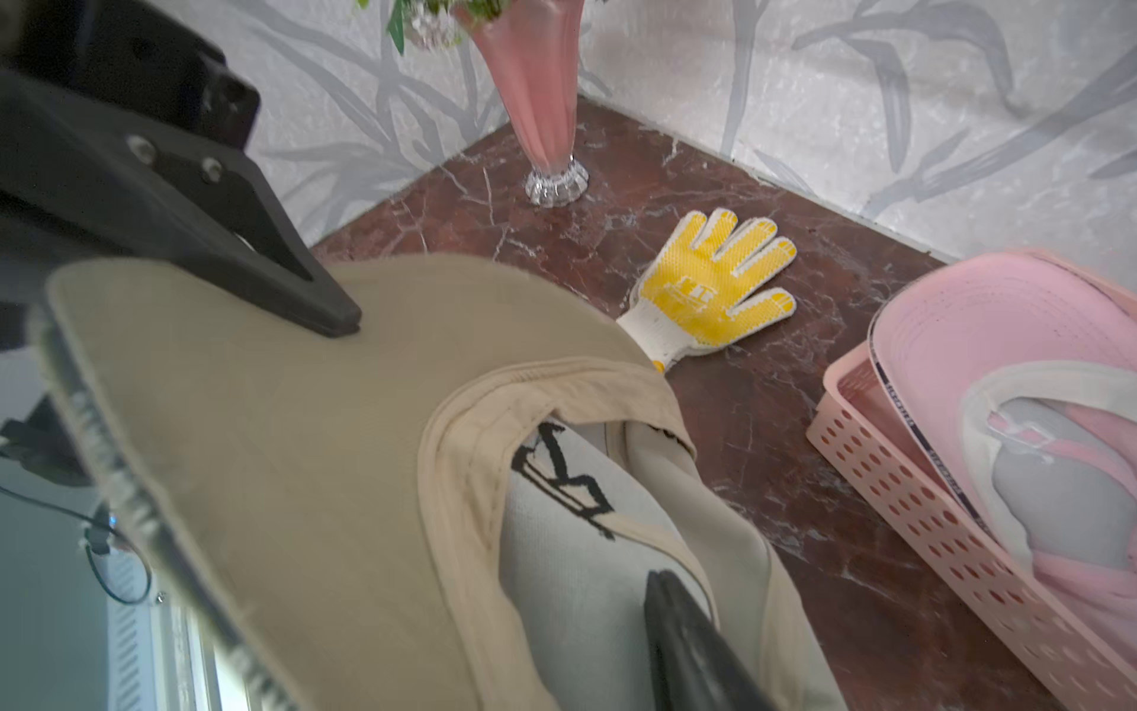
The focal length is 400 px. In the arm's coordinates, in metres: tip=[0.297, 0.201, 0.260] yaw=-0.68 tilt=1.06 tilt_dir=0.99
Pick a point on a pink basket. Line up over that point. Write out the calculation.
Pink basket: pixel (858, 433)
Where the gripper would land: (616, 628)
Offset right in the image ≈ 0.180 m
Offset up in the image ≈ 0.106 m
Image right, in the arm's axes = (cos(yaw), sin(yaw)) = (cos(-0.68), sin(-0.68)) = (0.778, -0.629)
Image up, in the arm's axes = (-sin(yaw), cos(yaw)) = (0.629, 0.778)
Move = offset right × image right + offset up × image up = 0.180 × (0.778, -0.629) + 0.106 × (0.629, 0.778) = (0.207, -0.031) m
Goal = tip + move = (0.297, 0.201) + (0.207, -0.031) = (0.504, 0.170) m
Length of the move = √(0.207² + (-0.031)²) = 0.209 m
Lined up before the move (within 0.02 m)? 0.209 ≥ 0.02, so no
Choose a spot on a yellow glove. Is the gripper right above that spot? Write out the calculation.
Yellow glove: pixel (693, 312)
Where the gripper would land: (616, 628)
Offset right in the image ≈ 0.100 m
Offset up in the image ≈ 0.260 m
Image right, in the arm's axes = (cos(yaw), sin(yaw)) = (cos(-0.68), sin(-0.68)) = (0.778, -0.629)
Image up, in the arm's axes = (-sin(yaw), cos(yaw)) = (0.629, 0.778)
Move = offset right × image right + offset up × image up = 0.100 × (0.778, -0.629) + 0.260 × (0.629, 0.778) = (0.241, 0.139) m
Goal = tip + move = (0.297, 0.201) + (0.241, 0.139) = (0.538, 0.340) m
Length of the move = √(0.241² + 0.139²) = 0.278 m
Lined up (within 0.02 m)? 0.278 ≥ 0.02, so no
